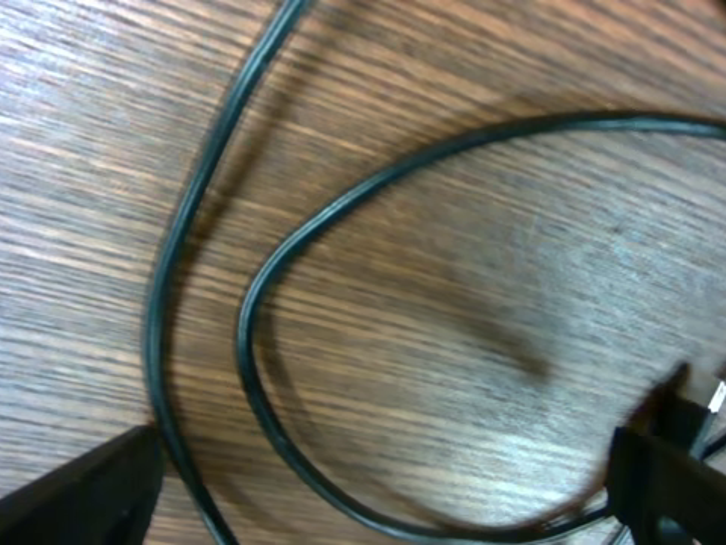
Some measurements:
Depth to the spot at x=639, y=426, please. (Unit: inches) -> The spot at x=639, y=426 sits about 4.4 inches away.
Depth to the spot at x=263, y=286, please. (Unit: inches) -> The spot at x=263, y=286 sits about 3.6 inches away.
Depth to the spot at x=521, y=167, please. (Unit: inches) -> The spot at x=521, y=167 sits about 3.6 inches away.
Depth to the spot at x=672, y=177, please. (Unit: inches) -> The spot at x=672, y=177 sits about 3.7 inches away.
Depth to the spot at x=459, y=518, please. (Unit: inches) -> The spot at x=459, y=518 sits about 4.5 inches away.
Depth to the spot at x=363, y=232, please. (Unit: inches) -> The spot at x=363, y=232 sits about 3.6 inches away.
